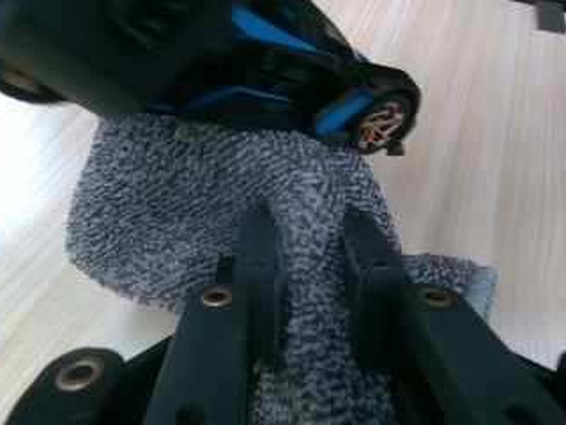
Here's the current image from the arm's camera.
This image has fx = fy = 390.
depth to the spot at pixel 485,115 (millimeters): 256
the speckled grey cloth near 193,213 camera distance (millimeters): 104
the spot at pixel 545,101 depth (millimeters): 268
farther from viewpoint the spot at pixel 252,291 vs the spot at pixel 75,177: spot at pixel 75,177
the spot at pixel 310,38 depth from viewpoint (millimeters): 96
